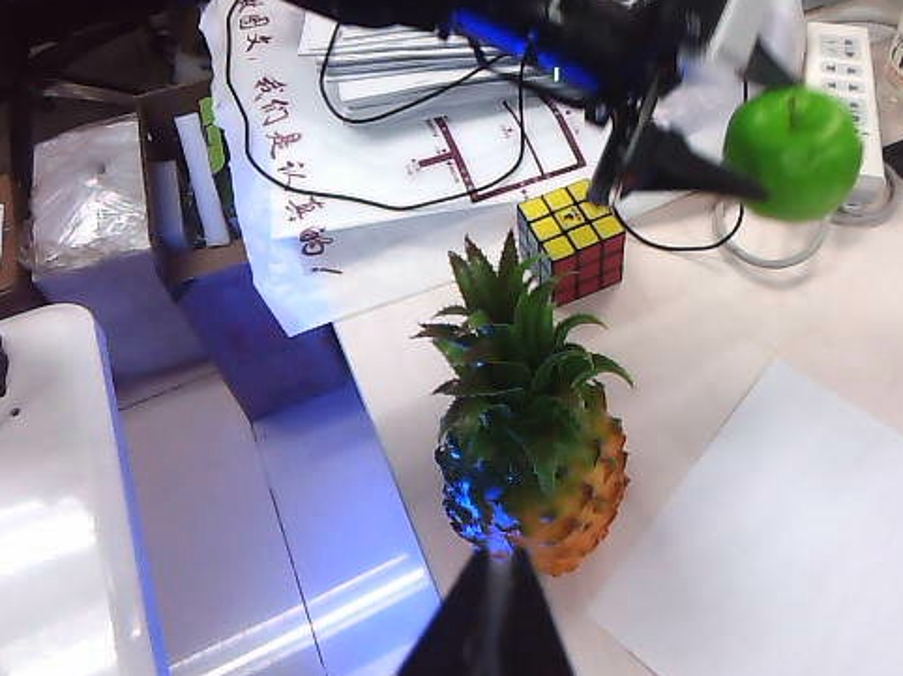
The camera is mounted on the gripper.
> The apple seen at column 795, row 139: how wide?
I'd put it at 6.3 cm.
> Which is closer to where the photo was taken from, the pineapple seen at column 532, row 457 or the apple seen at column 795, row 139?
The pineapple.
